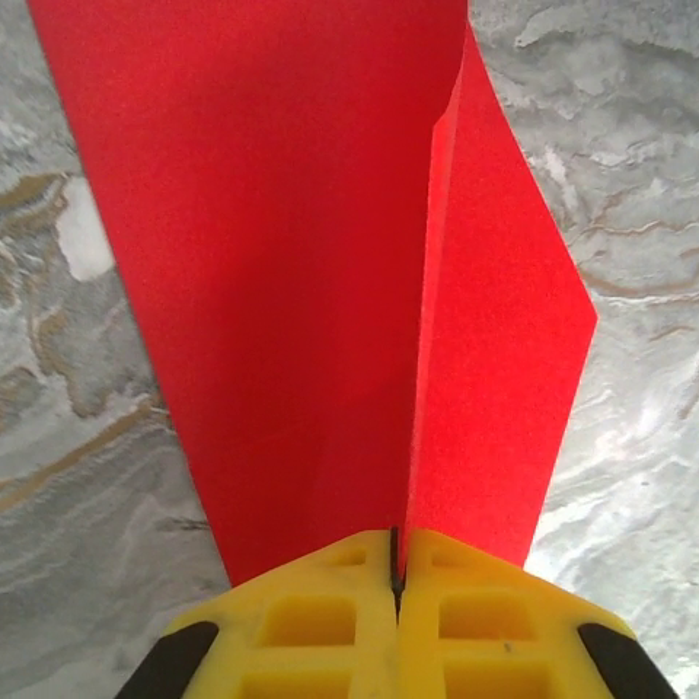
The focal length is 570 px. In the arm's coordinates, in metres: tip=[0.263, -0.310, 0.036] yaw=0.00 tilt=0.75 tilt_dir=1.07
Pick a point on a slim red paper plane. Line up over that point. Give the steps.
Slim red paper plane: at (363, 309)
Spot straight below the gripper: (353, 548)
Error right in the picture ≈ 0.000 m
Error up in the picture ≈ 0.047 m
Picture right, in the arm's axes = (cos(yaw), sin(yaw)) = (cos(0.00), sin(0.00)) = (1.000, 0.000)
Picture up, in the arm's axes = (-sin(yaw), cos(yaw)) = (0.000, 1.000)
Move = error right * picture right + error up * picture up = 0.000 * (1.000, 0.000) + 0.047 * (0.000, 1.000) = (0.000, 0.047) m
Target = tip + move = (0.263, -0.310) + (0.000, 0.047) = (0.263, -0.263) m
Length of the move = sqrt(0.000^2 + 0.047^2) = 0.047 m
Lined up to begin with (within 0.02 m)? 0.047 >= 0.02, so no
